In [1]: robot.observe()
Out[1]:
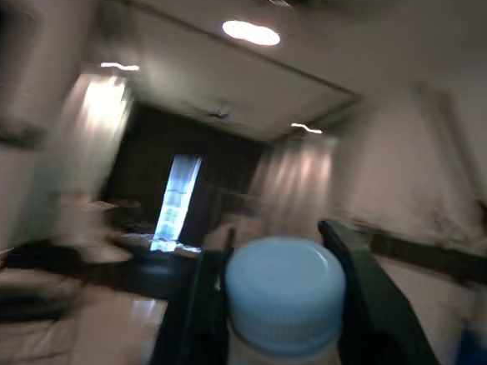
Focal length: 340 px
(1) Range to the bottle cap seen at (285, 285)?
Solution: Looking through the camera, the bottle cap seen at (285, 285) is about 74 millimeters away.
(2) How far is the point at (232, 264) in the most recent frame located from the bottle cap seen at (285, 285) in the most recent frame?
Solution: As the crow flies, the point at (232, 264) in the most recent frame to the bottle cap seen at (285, 285) in the most recent frame is 15 millimeters.
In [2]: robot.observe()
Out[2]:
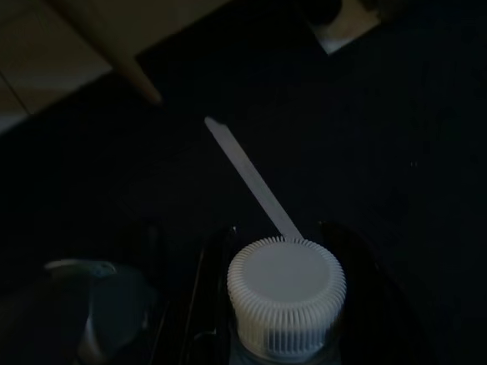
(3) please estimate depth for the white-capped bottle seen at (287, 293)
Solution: Measured from the camera, the white-capped bottle seen at (287, 293) is 69 millimeters away.
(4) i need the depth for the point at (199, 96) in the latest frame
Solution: The photo places the point at (199, 96) in the latest frame at a depth of 644 millimeters.
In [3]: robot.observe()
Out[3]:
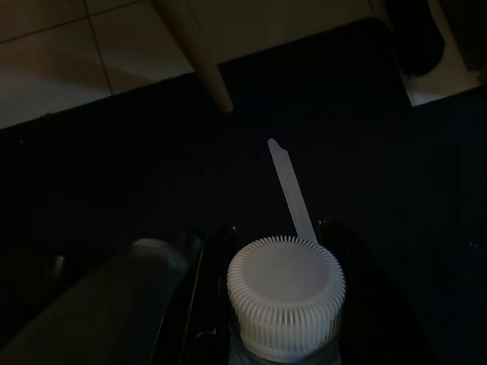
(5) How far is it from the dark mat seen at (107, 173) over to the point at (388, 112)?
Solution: The vector from the dark mat seen at (107, 173) to the point at (388, 112) has a length of 552 millimeters.
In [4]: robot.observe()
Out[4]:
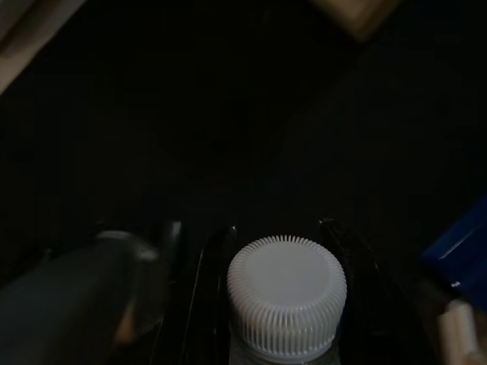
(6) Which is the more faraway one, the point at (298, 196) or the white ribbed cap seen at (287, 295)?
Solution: Between the point at (298, 196) and the white ribbed cap seen at (287, 295), the greater distance from the camera belongs to the point at (298, 196).
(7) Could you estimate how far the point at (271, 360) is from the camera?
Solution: The estimated depth of the point at (271, 360) from the camera is 72 millimeters.
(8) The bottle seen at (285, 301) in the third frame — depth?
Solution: The bottle seen at (285, 301) in the third frame is at a depth of 68 millimeters.
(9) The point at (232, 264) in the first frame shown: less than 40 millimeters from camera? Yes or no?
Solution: no
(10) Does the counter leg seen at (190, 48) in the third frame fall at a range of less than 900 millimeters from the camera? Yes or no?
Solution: yes
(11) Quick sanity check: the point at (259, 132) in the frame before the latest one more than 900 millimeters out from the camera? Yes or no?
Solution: no
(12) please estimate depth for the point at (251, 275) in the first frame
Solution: Along the camera's viewing axis, the point at (251, 275) in the first frame is 77 millimeters out.
